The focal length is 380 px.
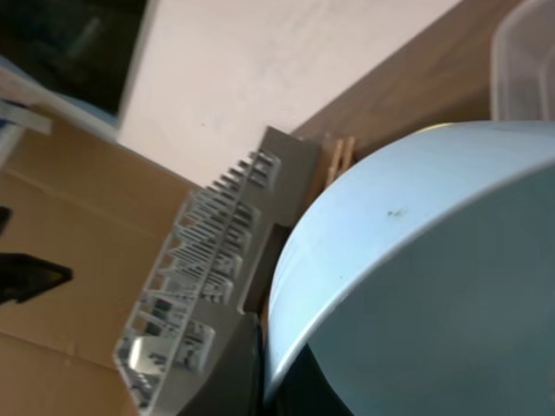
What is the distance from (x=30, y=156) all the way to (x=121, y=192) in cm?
26.4

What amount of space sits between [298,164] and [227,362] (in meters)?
0.562

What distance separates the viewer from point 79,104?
1.034 metres

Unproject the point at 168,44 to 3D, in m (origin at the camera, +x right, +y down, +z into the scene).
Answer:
(-0.210, -0.314, 0.708)

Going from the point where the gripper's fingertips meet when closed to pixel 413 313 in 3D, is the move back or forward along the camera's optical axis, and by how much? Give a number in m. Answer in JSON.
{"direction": "forward", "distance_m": 0.050}

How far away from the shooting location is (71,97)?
1017mm

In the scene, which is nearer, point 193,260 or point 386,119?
point 386,119

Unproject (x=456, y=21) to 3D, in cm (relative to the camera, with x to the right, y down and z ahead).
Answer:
(21.6, -22.7, 46.0)

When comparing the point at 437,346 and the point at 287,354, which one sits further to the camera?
the point at 437,346

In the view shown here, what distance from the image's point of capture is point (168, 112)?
922mm

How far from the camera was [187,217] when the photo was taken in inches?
39.75

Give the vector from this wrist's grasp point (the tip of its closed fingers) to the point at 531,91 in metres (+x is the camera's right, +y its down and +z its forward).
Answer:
(0.140, -0.097, 0.110)

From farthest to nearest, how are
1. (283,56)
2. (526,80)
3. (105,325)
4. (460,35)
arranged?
(105,325) > (283,56) > (460,35) > (526,80)

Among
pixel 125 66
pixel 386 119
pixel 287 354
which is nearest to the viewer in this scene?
pixel 287 354

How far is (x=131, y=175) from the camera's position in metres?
1.153

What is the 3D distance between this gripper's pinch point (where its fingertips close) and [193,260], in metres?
0.876

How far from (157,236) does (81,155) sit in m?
0.331

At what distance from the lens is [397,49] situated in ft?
1.846

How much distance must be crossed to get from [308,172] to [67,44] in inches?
24.91

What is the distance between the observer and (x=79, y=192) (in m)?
1.069

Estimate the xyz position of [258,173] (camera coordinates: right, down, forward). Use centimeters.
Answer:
(-3.1, -5.4, 59.4)

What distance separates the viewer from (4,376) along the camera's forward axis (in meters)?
0.894

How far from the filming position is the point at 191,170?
1.168 meters

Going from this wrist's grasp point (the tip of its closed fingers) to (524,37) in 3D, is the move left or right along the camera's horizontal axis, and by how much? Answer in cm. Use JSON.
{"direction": "right", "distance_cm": 14.1}

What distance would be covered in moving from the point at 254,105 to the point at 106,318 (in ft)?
2.368

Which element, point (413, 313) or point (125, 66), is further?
point (125, 66)

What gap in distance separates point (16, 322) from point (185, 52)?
80.2cm
